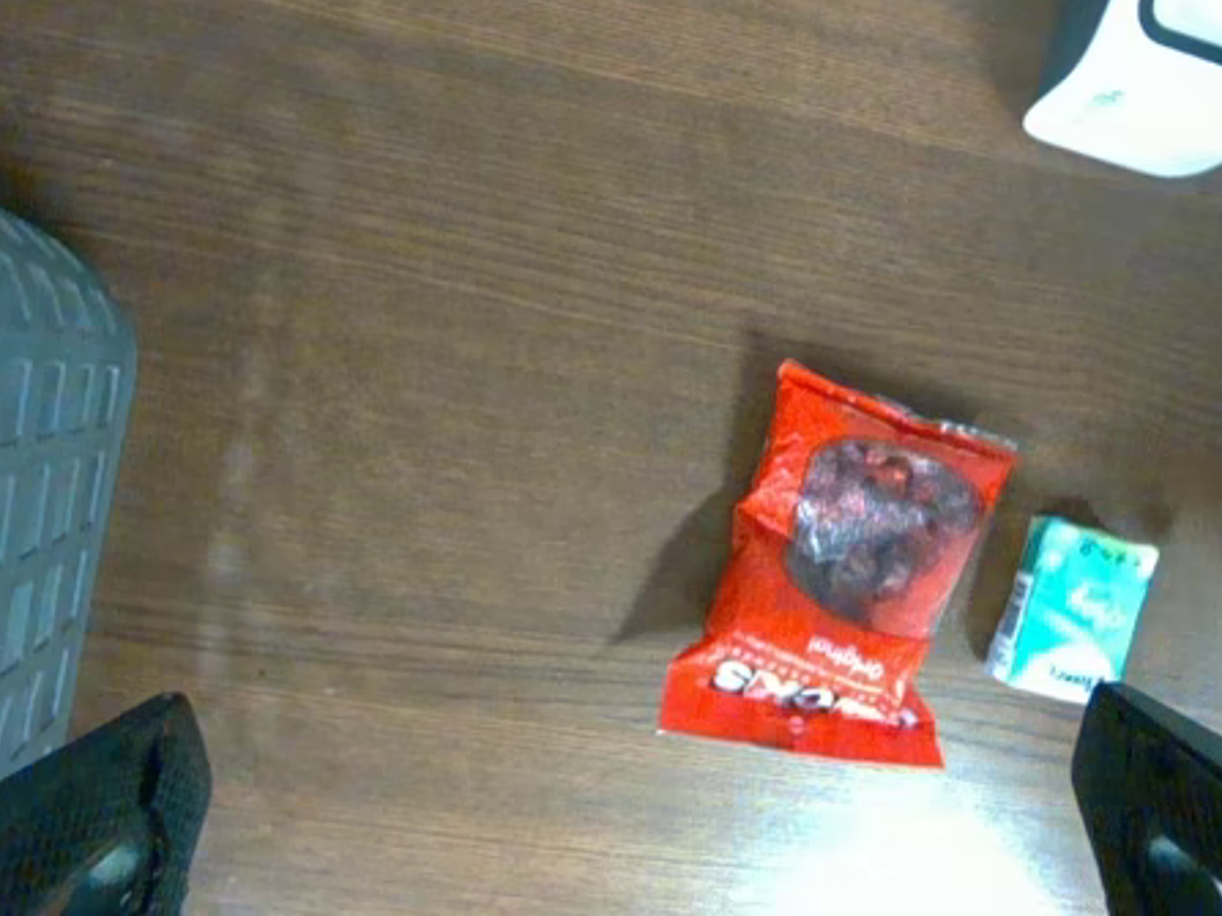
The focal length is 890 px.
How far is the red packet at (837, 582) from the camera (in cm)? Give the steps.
Actual size ≈ 15.1 cm
Endpoints: (797, 750), (881, 399)
Apparent size = √((881 - 797)² + (750 - 399)²) = 361 px
Distance from the camera = focal length · actual size / apparent size = 890 · 15.1 / 361 = 37.2 cm
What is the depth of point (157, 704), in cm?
8.9
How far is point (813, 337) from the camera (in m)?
0.396
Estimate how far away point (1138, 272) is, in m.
0.409
